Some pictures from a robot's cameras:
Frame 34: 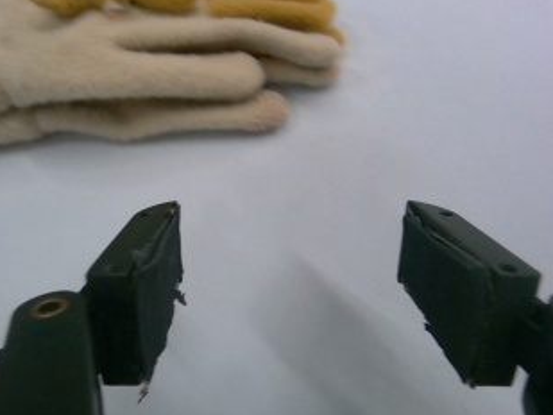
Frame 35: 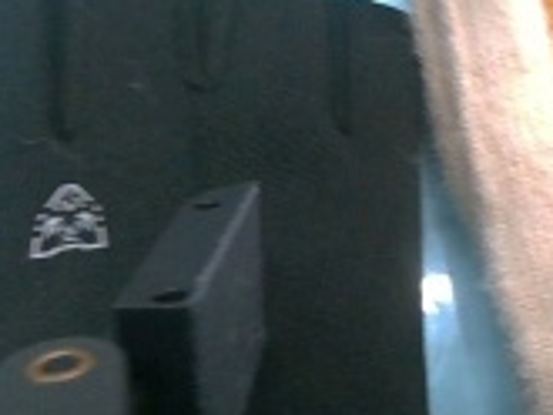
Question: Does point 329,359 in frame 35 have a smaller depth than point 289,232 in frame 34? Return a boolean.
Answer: True

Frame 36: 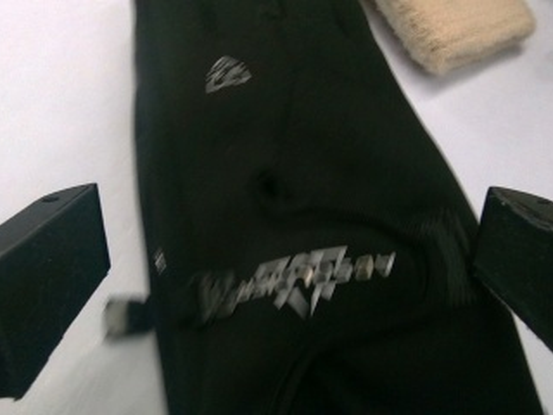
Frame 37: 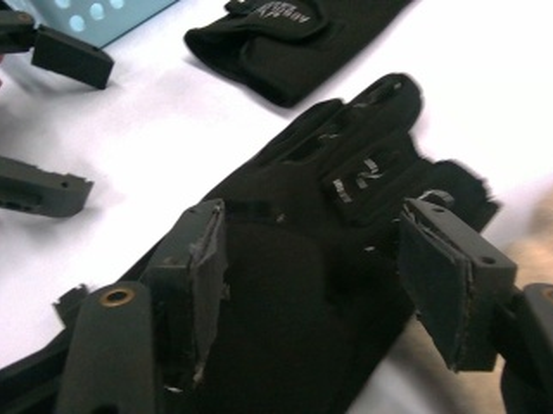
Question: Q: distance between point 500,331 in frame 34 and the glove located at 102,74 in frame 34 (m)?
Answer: 0.148

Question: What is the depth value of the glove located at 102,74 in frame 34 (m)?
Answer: 0.144

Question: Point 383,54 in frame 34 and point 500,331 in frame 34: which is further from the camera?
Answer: point 383,54 in frame 34

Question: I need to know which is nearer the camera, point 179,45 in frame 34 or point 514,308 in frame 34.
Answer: point 514,308 in frame 34

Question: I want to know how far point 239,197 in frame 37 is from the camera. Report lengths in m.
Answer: 0.150

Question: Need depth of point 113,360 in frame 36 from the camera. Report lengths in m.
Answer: 0.122

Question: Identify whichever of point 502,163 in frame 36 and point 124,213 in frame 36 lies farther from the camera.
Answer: point 502,163 in frame 36

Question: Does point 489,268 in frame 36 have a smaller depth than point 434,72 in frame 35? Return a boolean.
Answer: True

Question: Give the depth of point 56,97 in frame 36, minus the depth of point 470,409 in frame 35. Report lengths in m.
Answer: 0.022

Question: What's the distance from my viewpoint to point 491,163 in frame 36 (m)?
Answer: 0.170

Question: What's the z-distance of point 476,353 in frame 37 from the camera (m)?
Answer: 0.071

